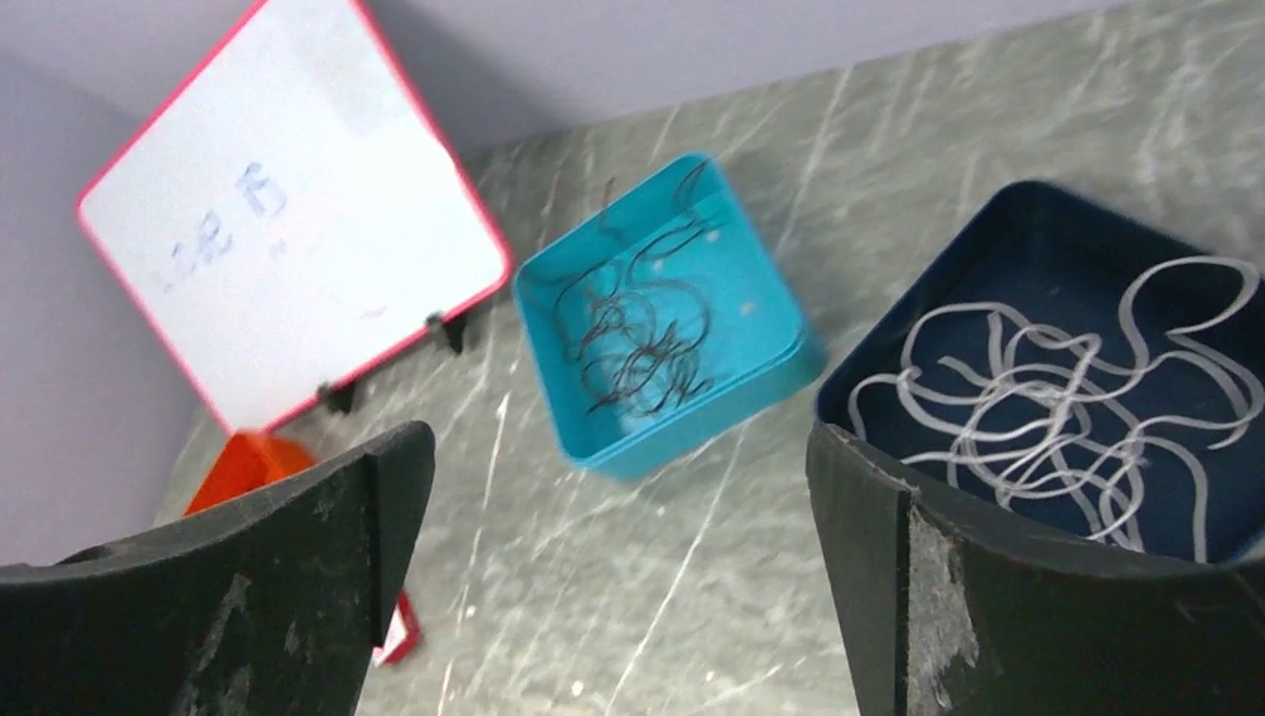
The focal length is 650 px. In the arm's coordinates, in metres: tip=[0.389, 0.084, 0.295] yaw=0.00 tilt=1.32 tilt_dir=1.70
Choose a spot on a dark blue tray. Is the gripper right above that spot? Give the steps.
Dark blue tray: at (1047, 254)
Going straight down, the gripper lands at: (859, 561)
Gap right in the image ≈ 0.135 m
Gap up in the image ≈ 0.170 m
Image right, in the arm's axes = (cos(yaw), sin(yaw)) = (cos(0.00), sin(0.00)) = (1.000, 0.000)
Image up, in the arm's axes = (-sin(yaw), cos(yaw)) = (0.000, 1.000)
Move = gap right * image right + gap up * image up = 0.135 * (1.000, 0.000) + 0.170 * (0.000, 1.000) = (0.135, 0.170) m
New position = tip + move = (0.389, 0.084) + (0.135, 0.170) = (0.524, 0.254) m
Length of the move = sqrt(0.135^2 + 0.170^2) = 0.217 m
Lined up (within 0.02 m)? 0.217 >= 0.02, so no
